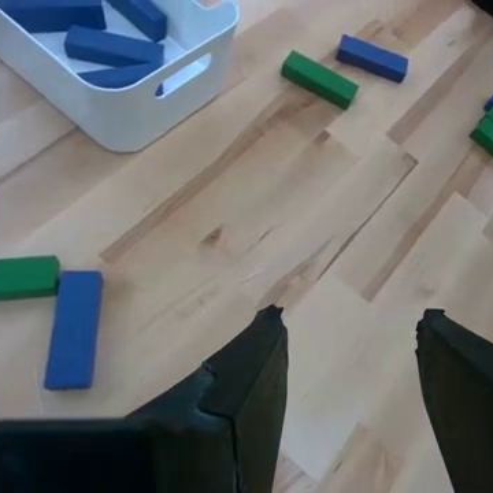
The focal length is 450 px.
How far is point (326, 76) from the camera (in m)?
0.426
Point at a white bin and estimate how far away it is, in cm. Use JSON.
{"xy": [125, 115], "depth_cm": 31.0}
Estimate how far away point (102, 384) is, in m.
0.284
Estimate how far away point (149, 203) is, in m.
0.342
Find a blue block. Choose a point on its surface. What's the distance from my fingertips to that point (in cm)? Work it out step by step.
Where the fingertips would meet: at (354, 328), depth: about 11.0 cm
Blue block: at (70, 354), depth: about 27.3 cm
Forward = object depth - fingertip depth = 27.3 - 11.0 = 16.3 cm
Right of the fingertips: about -16.0 cm
Down from the fingertips: about 4.5 cm
Distance = sqrt(forward^2 + right^2 + down^2) = sqrt(16.3^2 + (-16.0)^2 + 4.5^2) = 23.3 cm
